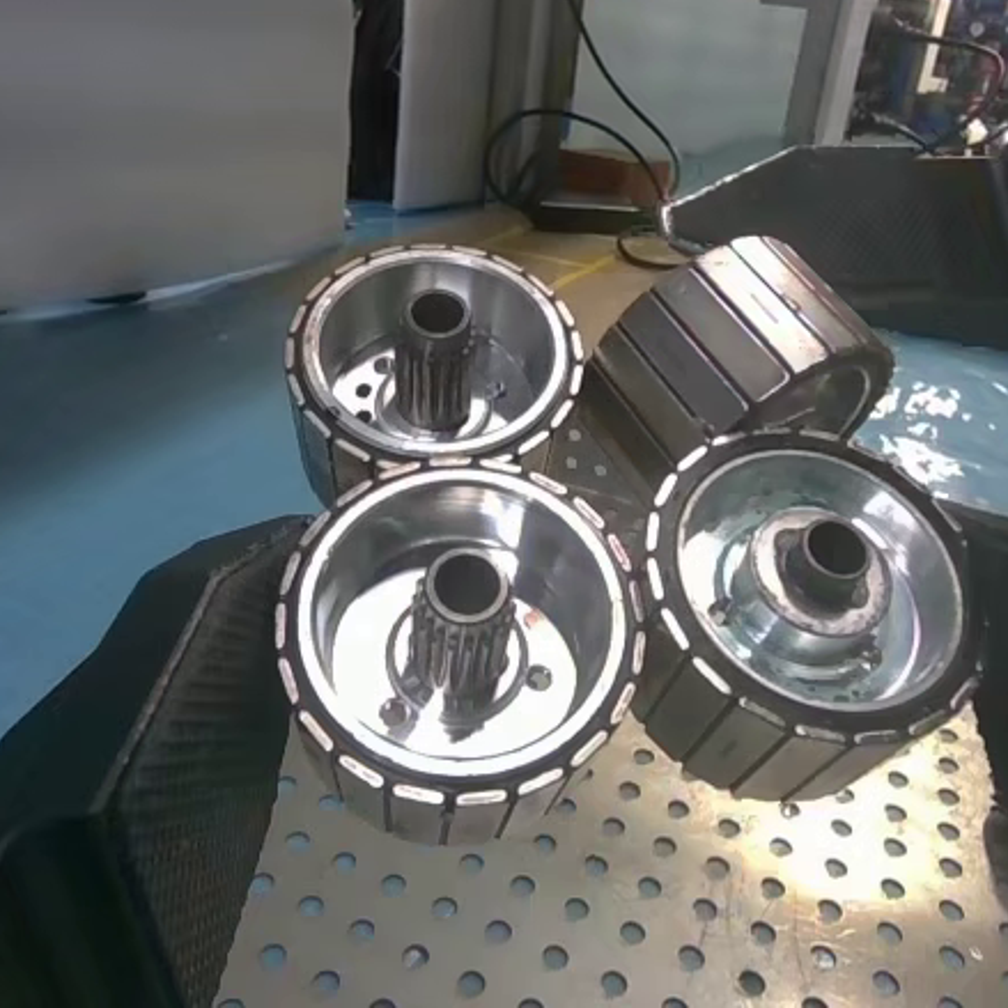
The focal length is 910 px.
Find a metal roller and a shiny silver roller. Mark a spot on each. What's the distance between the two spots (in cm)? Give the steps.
Metal roller: pixel (813, 630), depth ≈ 8.0 cm
Shiny silver roller: pixel (462, 639), depth ≈ 7.9 cm
Difference in the image plane ≈ 3.1 cm
Depth difference = 8.0 - 7.9 = 0.1 cm
Total distance = √(difference in the image plane² + depth difference²) = √(3.1² + 0.1²) = 3.1 cm
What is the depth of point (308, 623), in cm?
8.2
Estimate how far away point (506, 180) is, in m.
0.98
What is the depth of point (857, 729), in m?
0.08
